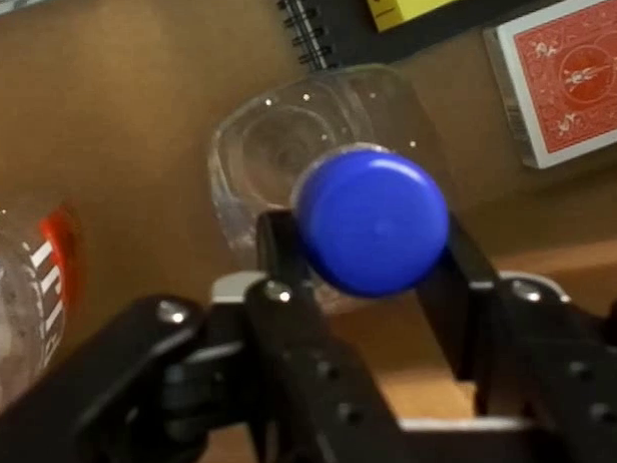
| measured distance pixel x=593, y=234 to pixel x=473, y=54 (cm) | 10.3 |
| pixel x=135, y=11–pixel x=48, y=401 distance (cm) | 24.0 |
| distance from camera to pixel x=473, y=54 (cm) | 33.0 |
| distance camera to pixel x=199, y=293 (cm) | 33.1 |
| distance from camera to pixel x=135, y=11 (cm) | 30.3 |
| nearer of pixel x=611, y=453 and pixel x=593, y=234 | pixel x=611, y=453 |
